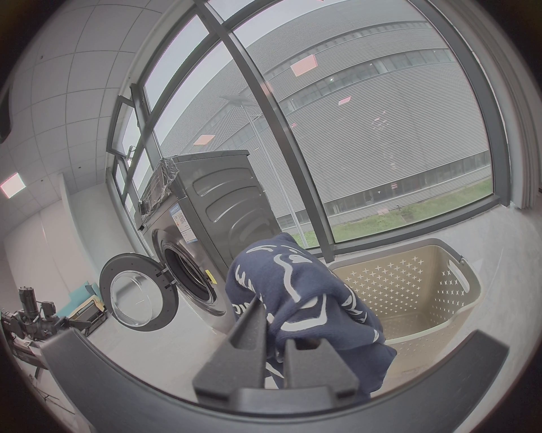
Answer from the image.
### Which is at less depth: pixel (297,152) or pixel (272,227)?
pixel (272,227)

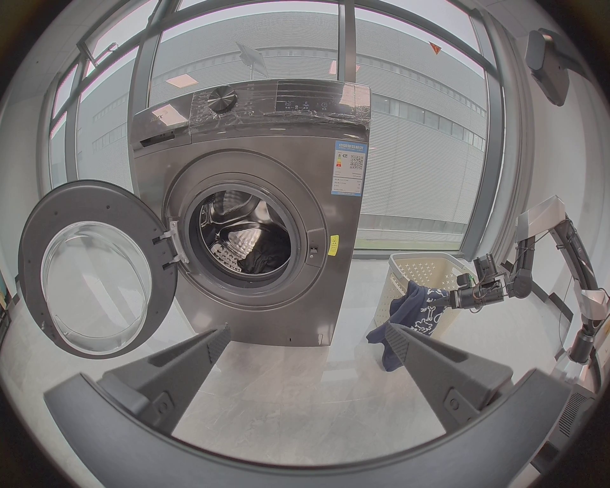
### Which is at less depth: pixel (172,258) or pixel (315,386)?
pixel (172,258)

